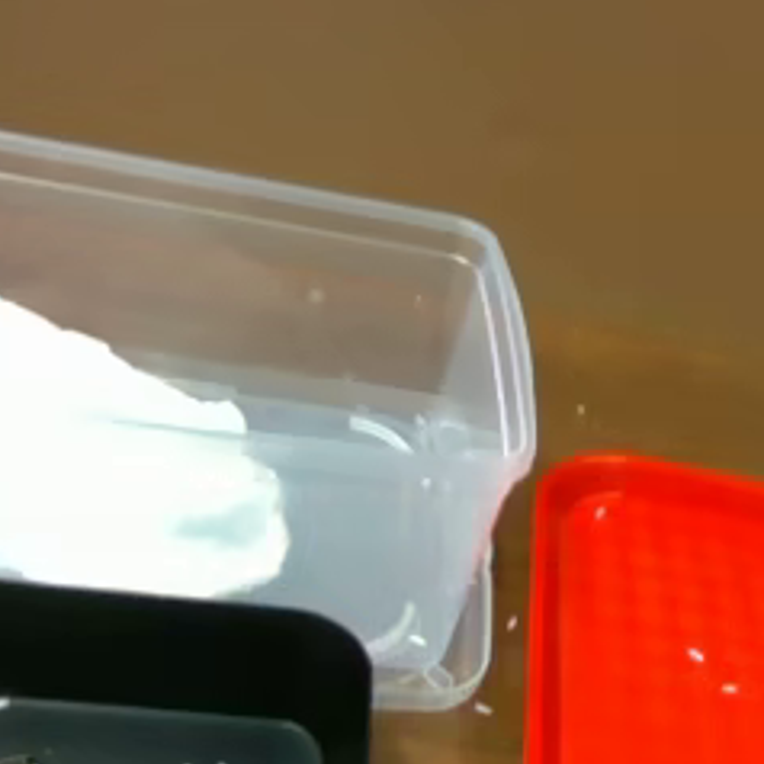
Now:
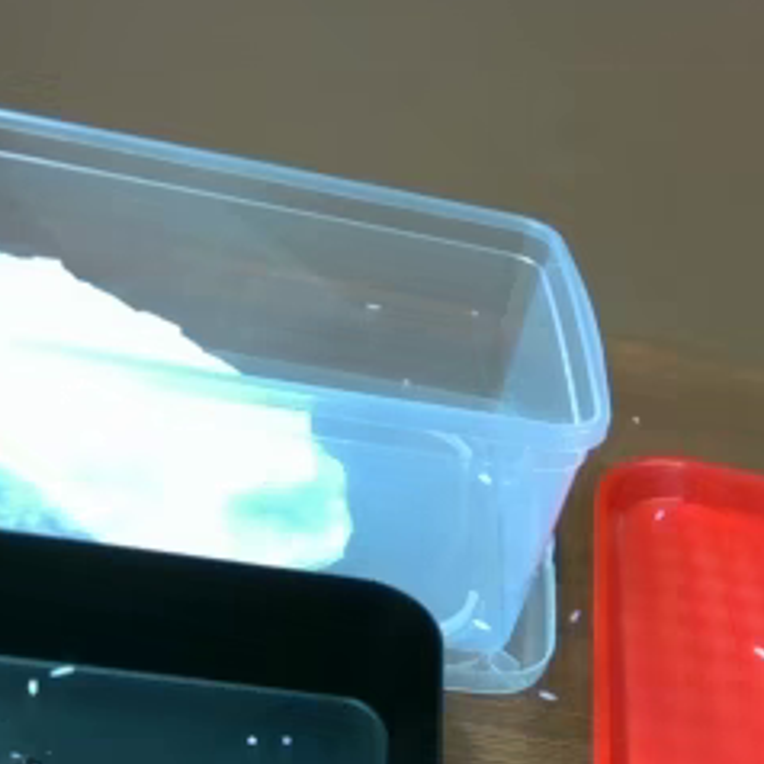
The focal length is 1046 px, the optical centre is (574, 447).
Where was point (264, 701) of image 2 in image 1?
[199, 729]
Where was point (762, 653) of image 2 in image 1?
[697, 655]
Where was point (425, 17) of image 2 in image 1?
[360, 1]
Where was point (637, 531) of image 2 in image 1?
[577, 530]
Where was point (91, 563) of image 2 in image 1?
[20, 599]
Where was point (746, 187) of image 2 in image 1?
[690, 171]
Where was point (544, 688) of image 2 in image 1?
[480, 701]
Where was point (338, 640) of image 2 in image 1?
[272, 666]
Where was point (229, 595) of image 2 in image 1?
[161, 626]
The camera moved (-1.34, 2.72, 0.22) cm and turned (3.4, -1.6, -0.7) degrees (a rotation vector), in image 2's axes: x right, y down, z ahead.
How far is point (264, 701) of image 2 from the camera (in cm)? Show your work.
Same point in image 1: (199, 729)
Lens distortion: small
With the camera's turn undone = (199, 729) rotated by (-3.4, 1.6, 0.7) degrees = (222, 789)
Parallax in y = 789 - 701 = 88 px
Pixels from centre = 789 - 447 = 342 px
Depth = (focal length * move down - pixels from centre * move ahead) / parallax = (1046 * 2.72 - 342 * 0.22) / 88 = (2845.12 - 75.24) / 88 = 2769.88 / 88 = 31.5 cm
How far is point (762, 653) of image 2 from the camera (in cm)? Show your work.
Same point in image 1: (697, 655)
Lens distortion: small
With the camera's turn undone = (697, 655) rotated by (-3.4, 1.6, 0.7) degrees = (726, 723)
Parallax in y = 723 - 653 = 70 px
Pixels from centre = 723 - 447 = 276 px
Depth = (focal length * move down - pixels from centre * move ahead) / parallax = (1046 * 2.72 - 276 * 0.22) / 70 = (2845.12 - 60.72) / 70 = 2784.4 / 70 = 39.8 cm
